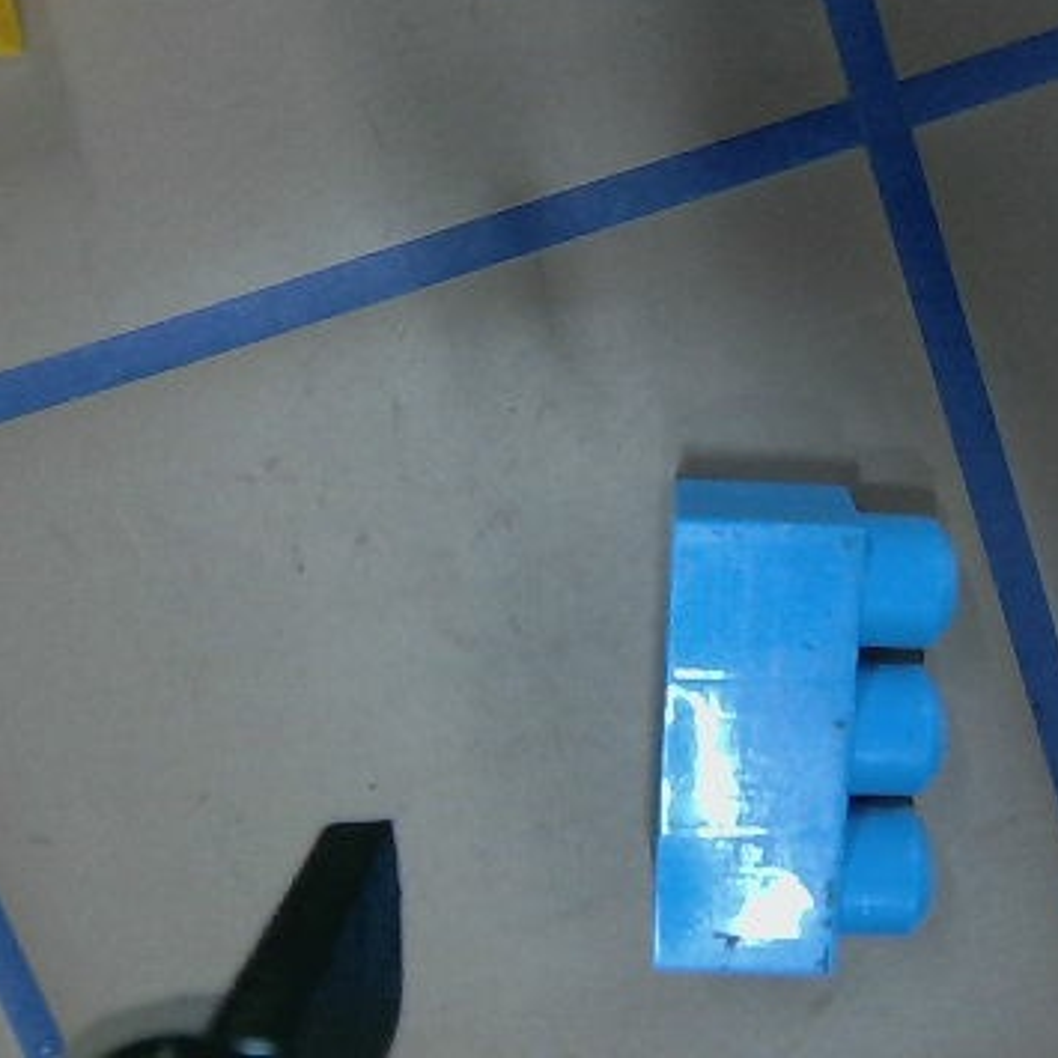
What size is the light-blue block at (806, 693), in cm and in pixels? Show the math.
Physical span ≈ 9.8 cm
Edges: (792, 972), (818, 487)
Span in pixels = √((818 - 792)² + (972 - 487)²) = 486 px
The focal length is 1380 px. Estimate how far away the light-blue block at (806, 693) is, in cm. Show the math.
Distance = focal length · physical span / span in pixels = 1380 · 9.8 / 486 = 27.8 cm
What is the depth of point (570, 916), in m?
0.31
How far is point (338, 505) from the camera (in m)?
0.29
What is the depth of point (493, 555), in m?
0.30
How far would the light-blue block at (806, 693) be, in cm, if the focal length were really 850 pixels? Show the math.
Distance = focal length · physical span / span in pixels = 850 · 9.8 / 486 = 17.1 cm
